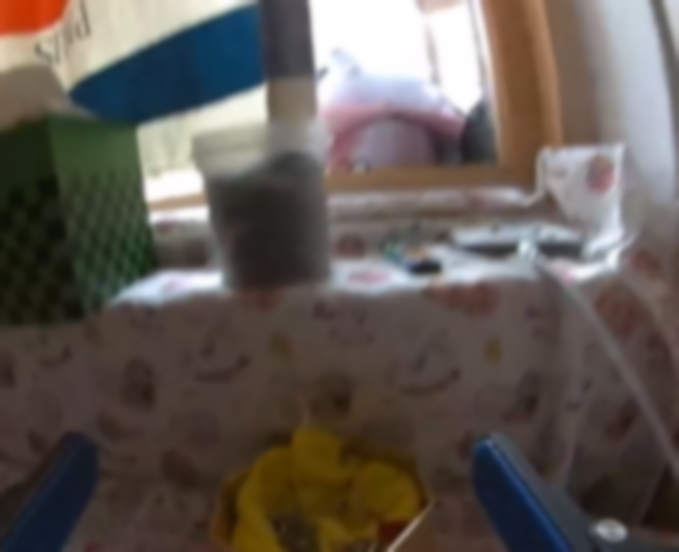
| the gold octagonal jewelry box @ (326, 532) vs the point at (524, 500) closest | the point at (524, 500) |
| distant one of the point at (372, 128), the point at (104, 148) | the point at (372, 128) |
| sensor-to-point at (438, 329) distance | 0.255 m |
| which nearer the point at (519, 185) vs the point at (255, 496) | the point at (255, 496) |
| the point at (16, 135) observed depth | 0.208 m |
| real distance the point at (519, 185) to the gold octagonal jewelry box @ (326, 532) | 0.338 m |
